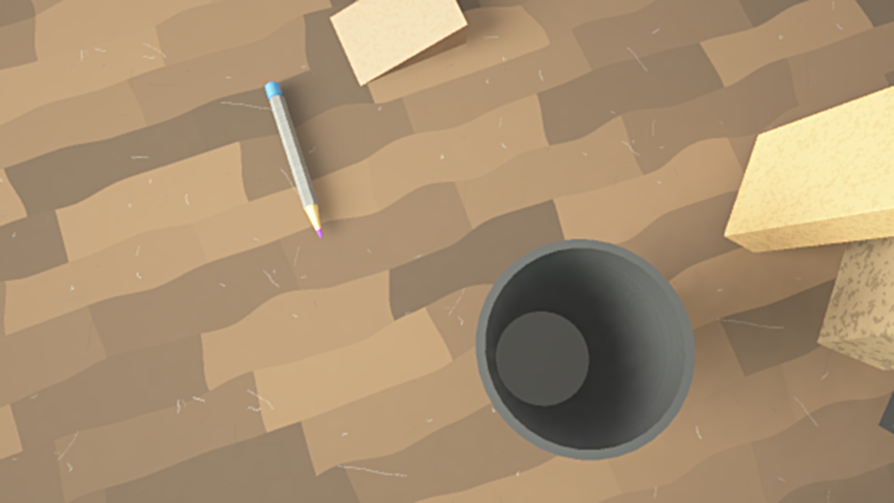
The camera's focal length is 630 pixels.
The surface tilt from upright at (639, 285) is 6°.
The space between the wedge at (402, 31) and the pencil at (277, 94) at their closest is 38 mm.
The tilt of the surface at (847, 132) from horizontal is 73°.
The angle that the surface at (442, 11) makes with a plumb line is 74°.
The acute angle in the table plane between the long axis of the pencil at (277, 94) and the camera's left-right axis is 70°.
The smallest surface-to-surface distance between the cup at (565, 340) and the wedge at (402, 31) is 137 mm.
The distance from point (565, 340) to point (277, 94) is 187 mm.
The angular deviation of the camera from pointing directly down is 12°.
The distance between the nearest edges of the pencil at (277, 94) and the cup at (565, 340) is 94 mm.
